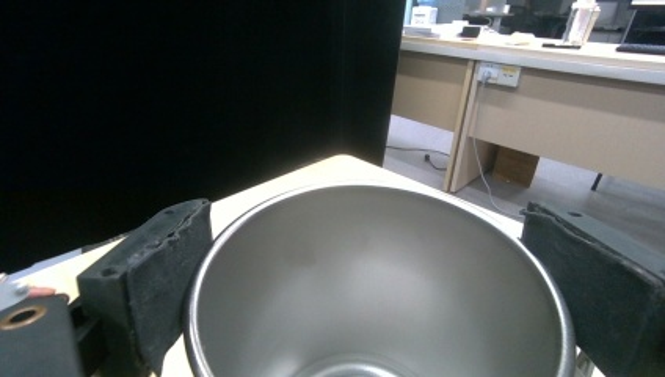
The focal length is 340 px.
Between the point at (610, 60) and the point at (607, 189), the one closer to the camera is the point at (610, 60).
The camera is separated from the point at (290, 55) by 1.15 meters.
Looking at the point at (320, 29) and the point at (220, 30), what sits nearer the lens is the point at (220, 30).
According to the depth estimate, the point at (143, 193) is 0.93 meters from the camera.
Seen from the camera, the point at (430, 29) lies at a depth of 1.71 meters.
